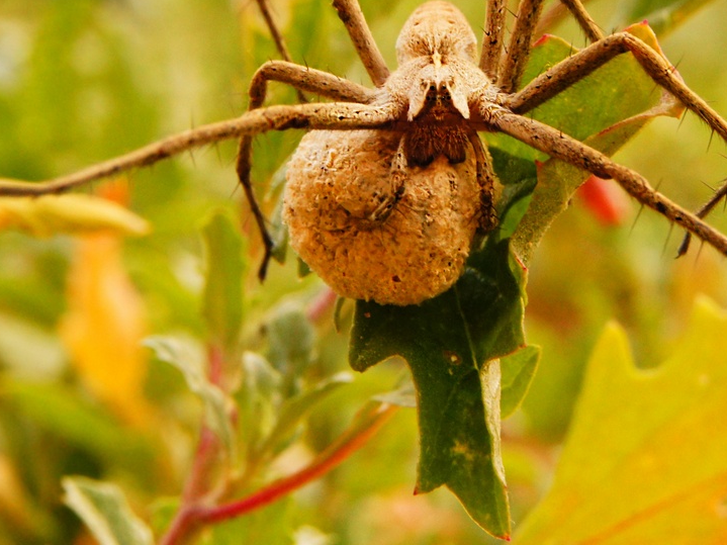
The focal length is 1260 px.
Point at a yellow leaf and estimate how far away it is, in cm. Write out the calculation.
Pixel: (105, 327)
Edge pixels: (88, 235), (124, 419)
Span in the image = sqrt((124 - 88)^2 + (419 - 235)^2) = 187 px
Actual span: about 1.3 cm
Depth = focal length * actual span / span in the image = 1260 * 1.3 / 187 = 8.8 cm
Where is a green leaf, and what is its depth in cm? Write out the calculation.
Pixel: (494, 288)
Edge pixels: (419, 488), (637, 26)
Span in the image = sqrt((637 - 419)^2 + (488 - 26)^2) = 511 px
Actual span: about 2.1 cm
Depth = focal length * actual span / span in the image = 1260 * 2.1 / 511 = 5.2 cm
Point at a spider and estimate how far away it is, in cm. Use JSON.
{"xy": [448, 117], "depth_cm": 5.7}
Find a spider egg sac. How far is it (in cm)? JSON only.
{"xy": [388, 241], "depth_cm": 5.1}
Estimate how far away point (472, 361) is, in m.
0.05
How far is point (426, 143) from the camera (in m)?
0.06
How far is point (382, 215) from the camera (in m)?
0.05
